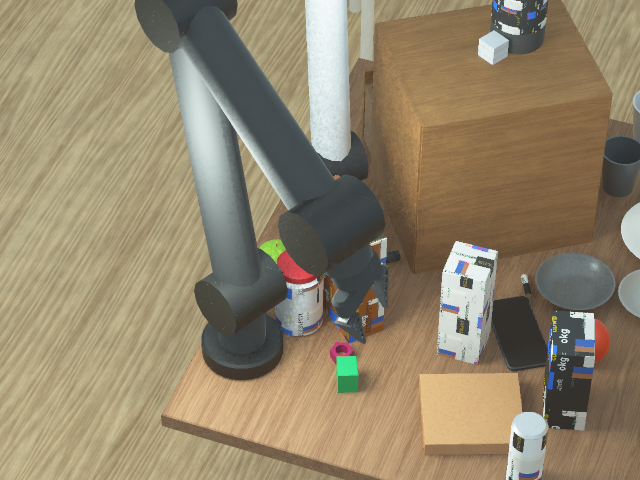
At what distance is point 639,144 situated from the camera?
11.708ft

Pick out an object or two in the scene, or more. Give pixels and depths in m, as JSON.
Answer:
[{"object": "bowl", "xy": [575, 281], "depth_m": 3.449}, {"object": "block", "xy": [493, 47], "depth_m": 3.318}]

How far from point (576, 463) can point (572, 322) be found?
0.216 m

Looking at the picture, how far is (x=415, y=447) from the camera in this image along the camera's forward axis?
3.202 metres

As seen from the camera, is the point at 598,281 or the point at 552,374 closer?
the point at 552,374

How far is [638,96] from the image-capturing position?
3627 mm

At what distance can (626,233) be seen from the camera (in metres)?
3.510

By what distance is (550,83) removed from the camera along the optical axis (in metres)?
3.309

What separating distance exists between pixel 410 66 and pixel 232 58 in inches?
21.08

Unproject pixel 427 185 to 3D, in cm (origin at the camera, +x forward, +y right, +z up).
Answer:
(332.4, 17.0, 8.6)

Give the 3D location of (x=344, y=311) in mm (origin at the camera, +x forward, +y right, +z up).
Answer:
(2887, 34, -98)

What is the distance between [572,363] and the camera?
3.123 meters

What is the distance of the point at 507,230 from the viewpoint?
135.66 inches

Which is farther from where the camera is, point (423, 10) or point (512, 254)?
point (423, 10)

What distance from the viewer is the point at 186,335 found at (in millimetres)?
4368

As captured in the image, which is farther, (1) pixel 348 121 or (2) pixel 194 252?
(2) pixel 194 252

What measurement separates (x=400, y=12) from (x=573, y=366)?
7.034 ft

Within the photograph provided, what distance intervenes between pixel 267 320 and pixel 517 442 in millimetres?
492
